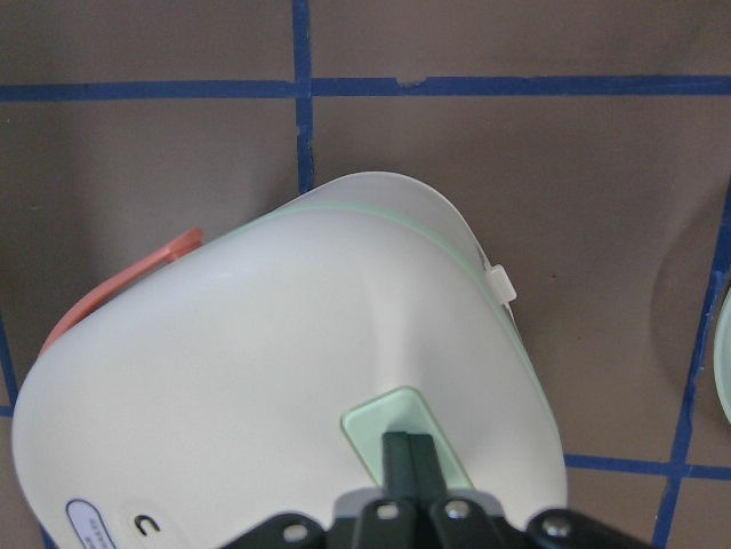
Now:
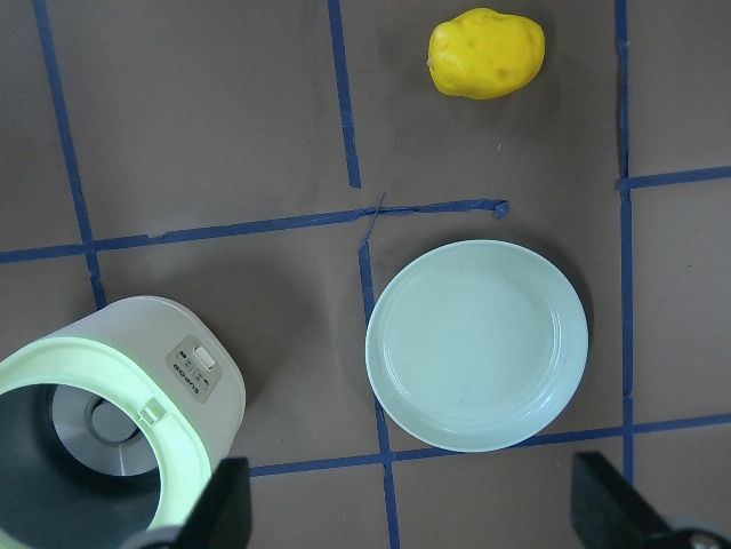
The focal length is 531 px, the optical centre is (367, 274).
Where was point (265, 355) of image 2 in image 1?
[535, 293]
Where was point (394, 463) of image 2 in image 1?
[686, 480]
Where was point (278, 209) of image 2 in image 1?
[621, 59]
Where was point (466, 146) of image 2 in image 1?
out of view
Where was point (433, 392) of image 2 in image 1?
out of view
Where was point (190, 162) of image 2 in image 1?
out of view
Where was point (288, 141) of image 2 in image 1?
out of view
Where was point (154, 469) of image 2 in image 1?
hidden
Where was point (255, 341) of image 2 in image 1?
[525, 270]
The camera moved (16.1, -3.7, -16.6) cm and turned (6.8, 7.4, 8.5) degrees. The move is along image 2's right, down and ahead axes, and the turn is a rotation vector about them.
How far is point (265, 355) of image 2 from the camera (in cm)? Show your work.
In image 1: (535, 293)
Lens distortion: small
Corrected for the turn = (535, 293) rotated by (-6.8, -7.4, -8.5) degrees = (469, 335)
Parallax in x = 469 - 265 = 204 px
Pixels from centre = 469 - 367 = 102 px
Depth = (focal length × move right - pixels from centre × move ahead) / parallax = (531 × 16.1 - 102 × (-16.6)) / 204 = (8549.1 - (-1693.2)) / 204 = 10242.3 / 204 = 50.2 cm
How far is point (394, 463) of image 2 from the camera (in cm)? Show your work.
In image 1: (686, 480)
Lens distortion: small
Corrected for the turn = (686, 480) rotated by (-6.8, -7.4, -8.5) degrees = (642, 494)
Parallax in x = 642 - 394 = 248 px
Pixels from centre = 642 - 367 = 275 px
Depth = (focal length × move right - pixels from centre × move ahead) / parallax = (531 × 16.1 - 275 × (-16.6)) / 248 = (8549.1 - (-4565)) / 248 = 13114.1 / 248 = 52.9 cm
